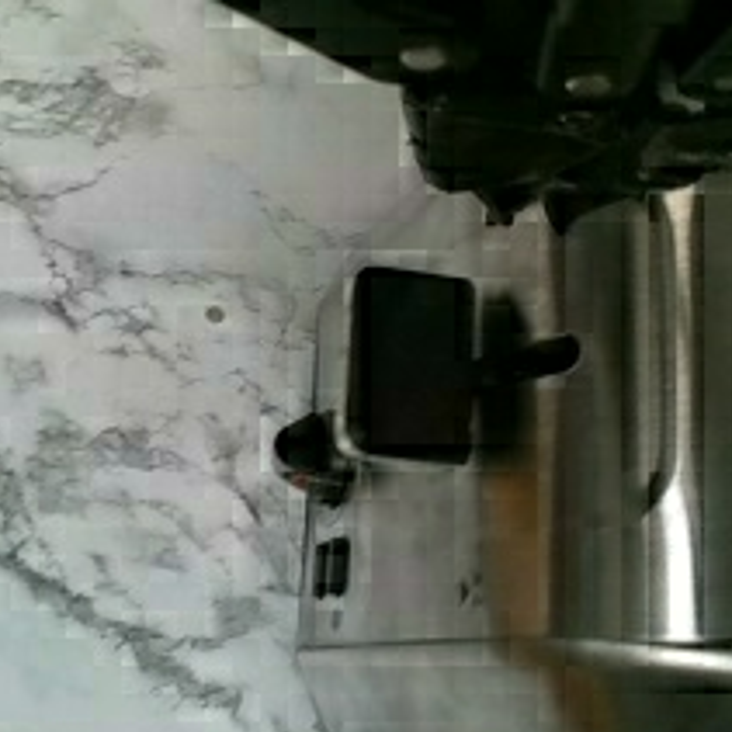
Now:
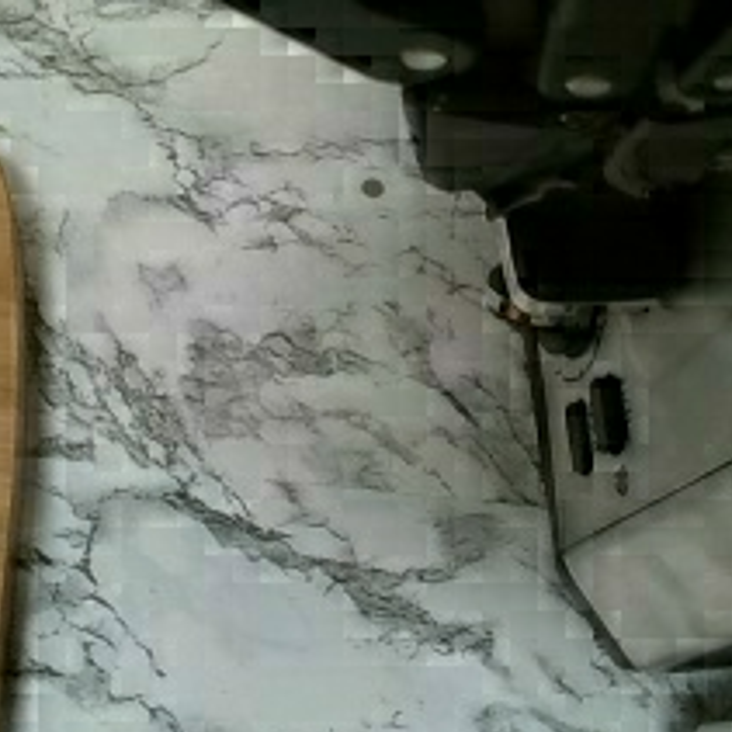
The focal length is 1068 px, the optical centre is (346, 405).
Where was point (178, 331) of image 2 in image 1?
[31, 418]
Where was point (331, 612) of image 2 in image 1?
[116, 665]
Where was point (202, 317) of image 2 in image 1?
[54, 408]
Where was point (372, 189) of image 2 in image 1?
[215, 315]
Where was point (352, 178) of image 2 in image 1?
[199, 304]
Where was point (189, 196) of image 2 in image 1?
[60, 301]
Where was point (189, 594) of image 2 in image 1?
[5, 638]
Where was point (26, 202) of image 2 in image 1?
out of view
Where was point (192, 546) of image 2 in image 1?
[13, 600]
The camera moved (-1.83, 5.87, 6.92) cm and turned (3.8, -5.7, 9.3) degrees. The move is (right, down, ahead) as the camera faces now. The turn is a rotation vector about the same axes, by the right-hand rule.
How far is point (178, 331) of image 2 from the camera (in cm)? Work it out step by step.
Same point in image 1: (31, 418)
Lens distortion: small
Corrected for the turn = (31, 418) rotated by (-3.8, 5.7, -9.3) degrees = (154, 529)
Shift in y = 529 − 331 = 198 px
Pixels from centre = 529 − 405 = 124 px
Depth = (focal length × move down − pixels from centre × move ahead) / shift = (1068 × 5.87 − 124 × 6.92) / 198 = (6269.16 − 858.08) / 198 = 5411.08 / 198 = 27.3 cm
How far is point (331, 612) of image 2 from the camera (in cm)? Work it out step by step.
Same point in image 1: (116, 665)
Lens distortion: small
Corrected for the turn = (116, 665) rotated by (-3.8, 5.7, -9.3) degrees = (272, 762)
Shift in y = 762 − 612 = 150 px
Pixels from centre = 762 − 405 = 357 px
Depth = (focal length × move down − pixels from centre × move ahead) / shift = (1068 × 5.87 − 357 × 6.92) / 150 = (6269.16 − 2470.44) / 150 = 3798.72 / 150 = 25.3 cm
